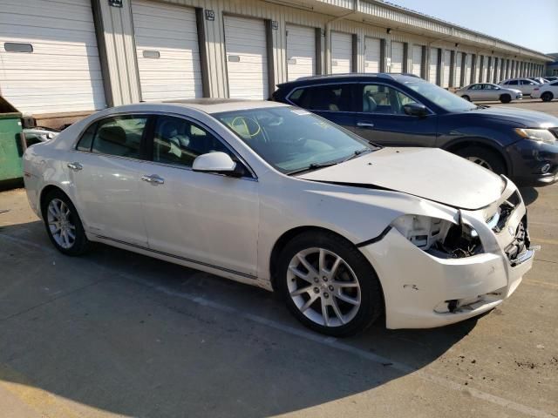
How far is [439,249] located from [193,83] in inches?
448

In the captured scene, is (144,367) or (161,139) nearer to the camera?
(144,367)

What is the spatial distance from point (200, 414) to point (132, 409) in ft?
1.26

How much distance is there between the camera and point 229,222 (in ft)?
11.1

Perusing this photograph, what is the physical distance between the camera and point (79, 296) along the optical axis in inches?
155

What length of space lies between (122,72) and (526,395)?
10.7m

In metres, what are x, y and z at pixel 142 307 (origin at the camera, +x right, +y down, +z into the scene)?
(-1.09, 0.79, 3.70)

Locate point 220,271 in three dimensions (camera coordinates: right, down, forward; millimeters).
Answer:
(-453, 480, 3562)

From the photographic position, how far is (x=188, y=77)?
1278 centimetres

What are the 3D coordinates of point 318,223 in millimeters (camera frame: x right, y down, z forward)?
(251, 91, 2934)

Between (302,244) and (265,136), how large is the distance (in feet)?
3.43

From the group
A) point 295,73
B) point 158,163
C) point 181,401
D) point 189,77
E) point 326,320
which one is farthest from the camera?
point 295,73

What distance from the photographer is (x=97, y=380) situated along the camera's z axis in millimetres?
2779

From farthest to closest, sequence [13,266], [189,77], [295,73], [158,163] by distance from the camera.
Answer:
[295,73]
[189,77]
[13,266]
[158,163]

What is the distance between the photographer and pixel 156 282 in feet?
13.7

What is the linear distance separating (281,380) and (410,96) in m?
5.08

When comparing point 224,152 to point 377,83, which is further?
point 377,83

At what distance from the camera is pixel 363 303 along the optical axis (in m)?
2.89

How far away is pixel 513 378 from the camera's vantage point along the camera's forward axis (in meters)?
2.63

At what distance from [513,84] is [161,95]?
3355 cm

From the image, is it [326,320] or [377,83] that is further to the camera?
[377,83]

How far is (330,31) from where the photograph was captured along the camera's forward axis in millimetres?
18281

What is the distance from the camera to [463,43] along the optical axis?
32531 millimetres
